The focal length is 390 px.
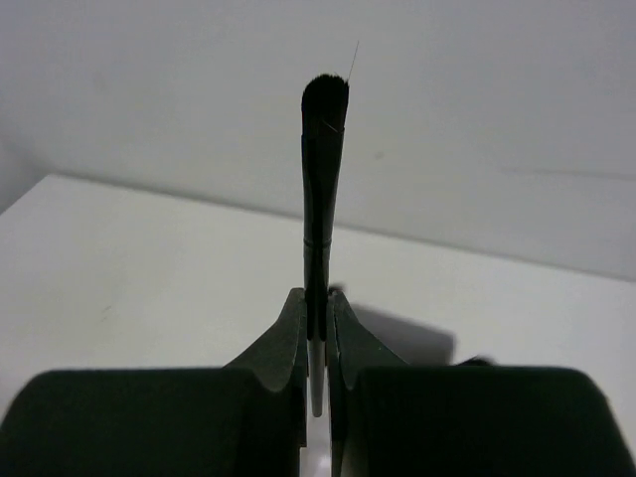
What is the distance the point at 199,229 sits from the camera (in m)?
0.600

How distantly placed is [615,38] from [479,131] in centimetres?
12.2

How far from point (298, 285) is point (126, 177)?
40.8 centimetres

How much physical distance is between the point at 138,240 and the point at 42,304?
6.02 inches

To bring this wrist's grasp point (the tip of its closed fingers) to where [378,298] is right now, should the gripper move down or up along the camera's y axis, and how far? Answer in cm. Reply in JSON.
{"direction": "down", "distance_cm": 4.6}

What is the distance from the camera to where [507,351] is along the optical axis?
414 millimetres

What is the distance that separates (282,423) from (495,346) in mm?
407

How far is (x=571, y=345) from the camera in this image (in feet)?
1.343

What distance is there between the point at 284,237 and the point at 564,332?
36.5 cm

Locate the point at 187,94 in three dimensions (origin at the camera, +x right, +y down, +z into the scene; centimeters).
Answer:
(-17.5, -18.8, 49.2)

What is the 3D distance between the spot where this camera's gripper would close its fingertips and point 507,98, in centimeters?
30.1

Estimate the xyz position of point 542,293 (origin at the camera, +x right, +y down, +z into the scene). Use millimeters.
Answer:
(253, 59, 452)

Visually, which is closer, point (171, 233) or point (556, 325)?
point (556, 325)

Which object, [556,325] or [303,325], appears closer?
[303,325]

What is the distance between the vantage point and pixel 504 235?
46.5cm

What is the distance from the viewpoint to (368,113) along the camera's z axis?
1.359 ft

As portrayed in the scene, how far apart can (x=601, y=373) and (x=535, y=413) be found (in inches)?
17.94

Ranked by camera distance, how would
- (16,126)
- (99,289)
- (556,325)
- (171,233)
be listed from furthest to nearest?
(16,126) → (171,233) → (99,289) → (556,325)

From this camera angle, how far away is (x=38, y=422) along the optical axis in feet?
0.102

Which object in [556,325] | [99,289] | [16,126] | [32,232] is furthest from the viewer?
[16,126]

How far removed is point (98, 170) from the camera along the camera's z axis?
2.335 ft

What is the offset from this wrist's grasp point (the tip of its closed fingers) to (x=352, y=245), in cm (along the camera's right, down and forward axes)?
(4.0, -1.8, 38.8)

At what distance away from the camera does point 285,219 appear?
0.588 meters

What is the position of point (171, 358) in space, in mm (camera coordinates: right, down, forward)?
(-183, 137, 462)

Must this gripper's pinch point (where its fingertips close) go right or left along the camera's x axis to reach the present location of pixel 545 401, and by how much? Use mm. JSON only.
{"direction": "right", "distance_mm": 21}

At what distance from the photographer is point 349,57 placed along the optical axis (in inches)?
14.79

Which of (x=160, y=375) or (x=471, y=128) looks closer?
(x=160, y=375)
